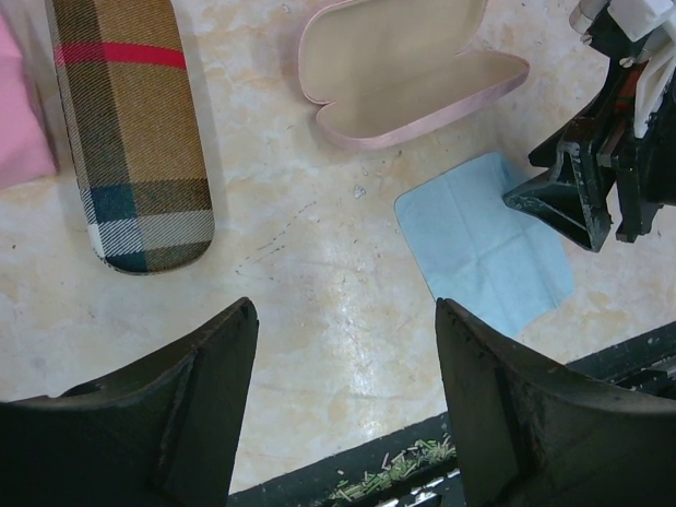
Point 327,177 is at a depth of 28.3 cm.
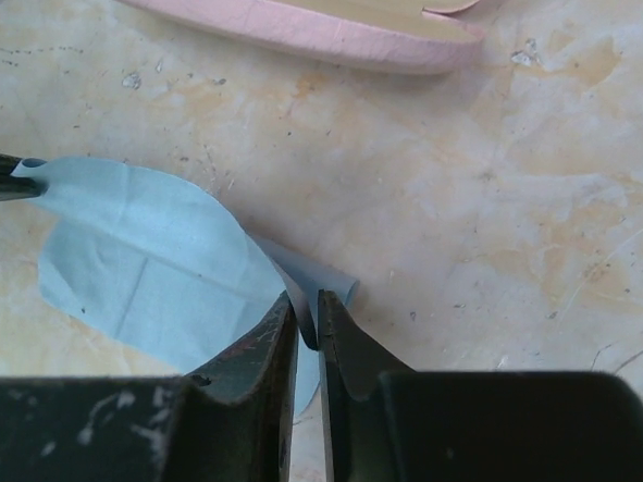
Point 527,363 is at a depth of 15.6 cm.
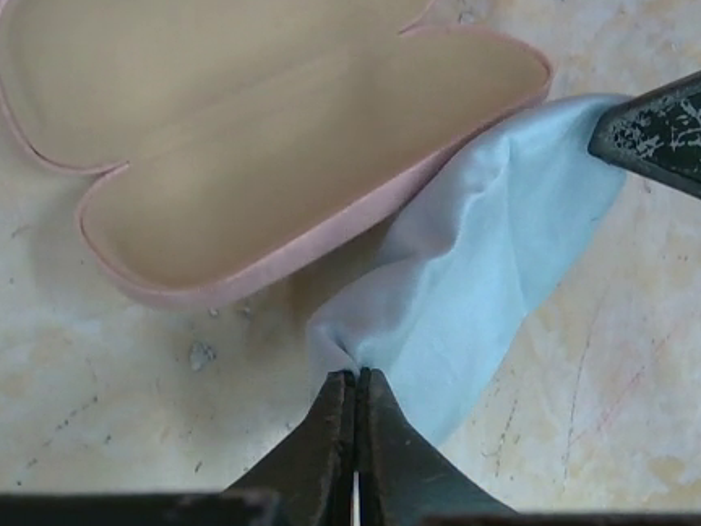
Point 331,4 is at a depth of 21.7 cm.
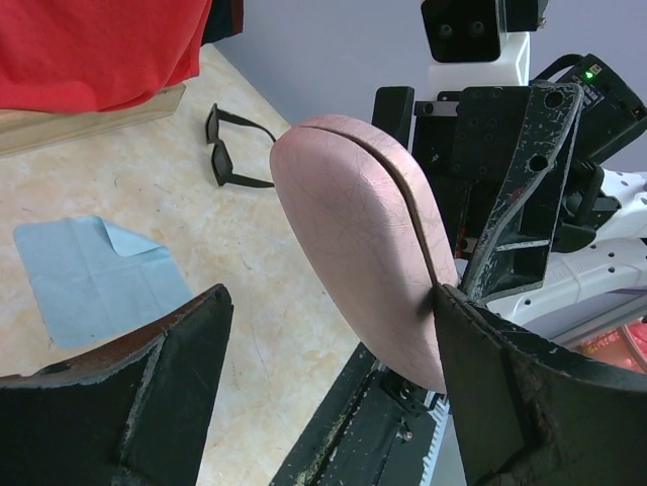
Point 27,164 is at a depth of 41.8 cm.
